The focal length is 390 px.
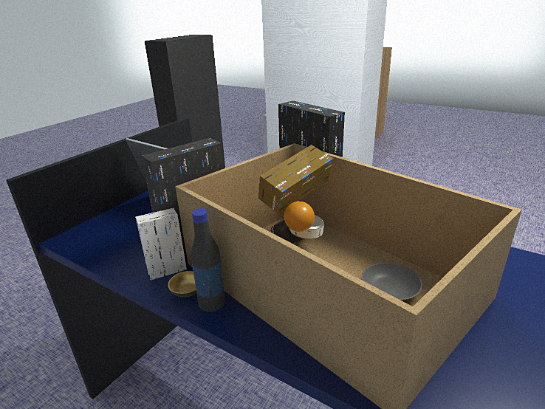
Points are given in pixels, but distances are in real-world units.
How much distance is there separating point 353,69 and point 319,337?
6.781 feet

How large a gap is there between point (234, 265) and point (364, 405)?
36.0 centimetres

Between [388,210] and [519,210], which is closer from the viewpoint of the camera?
[519,210]

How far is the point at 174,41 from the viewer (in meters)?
2.020

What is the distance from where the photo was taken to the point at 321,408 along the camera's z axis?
1.359 meters

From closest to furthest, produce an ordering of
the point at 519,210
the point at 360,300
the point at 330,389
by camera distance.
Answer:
1. the point at 360,300
2. the point at 330,389
3. the point at 519,210

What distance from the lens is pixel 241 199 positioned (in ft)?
3.458

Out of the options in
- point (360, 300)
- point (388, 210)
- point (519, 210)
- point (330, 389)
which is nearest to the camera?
point (360, 300)

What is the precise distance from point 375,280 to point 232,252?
34.5 cm

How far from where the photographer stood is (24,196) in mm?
1057

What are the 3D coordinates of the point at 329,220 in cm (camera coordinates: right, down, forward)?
(16.5, 4.6, 113.6)

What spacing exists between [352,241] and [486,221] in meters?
0.350

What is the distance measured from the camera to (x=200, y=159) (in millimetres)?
961

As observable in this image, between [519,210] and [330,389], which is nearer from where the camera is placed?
[330,389]

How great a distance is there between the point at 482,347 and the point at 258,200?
2.070 feet

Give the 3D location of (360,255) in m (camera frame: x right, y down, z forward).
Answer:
(0.226, 0.132, 1.012)

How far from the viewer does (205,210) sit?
2.540ft

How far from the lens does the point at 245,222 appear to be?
29.51 inches

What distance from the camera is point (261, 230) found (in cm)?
72.1

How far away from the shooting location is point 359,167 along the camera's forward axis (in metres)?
0.993

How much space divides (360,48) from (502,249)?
189.1cm

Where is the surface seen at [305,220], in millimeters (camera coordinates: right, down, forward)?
(75, 37, 899)
